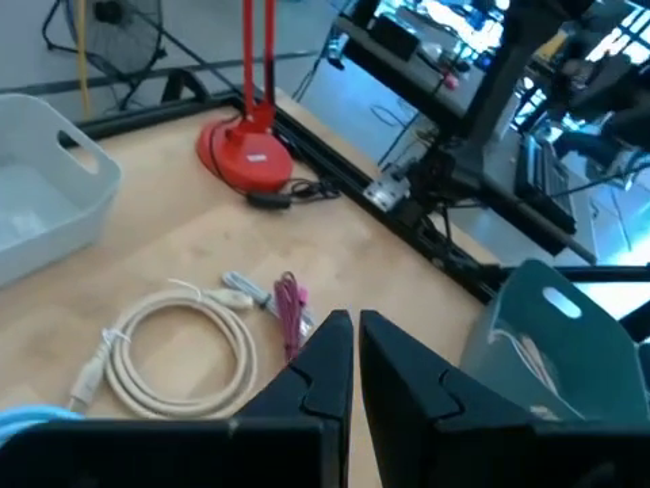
Prompt: Please tell me the depth of the surface at (446, 61) as seen from the camera. Reply in plain English.
Response: The z-distance from the camera to the surface at (446, 61) is 1.168 metres.

Prompt: Estimate the camera's range to the surface at (408, 56). Reply in plain English.
Response: Measured from the camera, the surface at (408, 56) is 1.001 metres away.

Prompt: Which is at less depth: the surface at (104, 77) or the surface at (393, 170)? Reply in plain English.
Response: Of the surface at (104, 77) and the surface at (393, 170), the lower depth value goes to the surface at (393, 170).

Prompt: How far away from the viewer does the surface at (25, 214) sit? Reply in plain English.
Response: The image puts the surface at (25, 214) at a depth of 0.411 metres.

Prompt: What is the distance between the camera and the surface at (72, 342)? Reply in plain English.
Response: The range from the camera to the surface at (72, 342) is 0.356 metres.

Prompt: What distance is the surface at (44, 316) from the camera at? Reply in plain English.
Response: The surface at (44, 316) lies at roughly 0.359 metres from the camera.

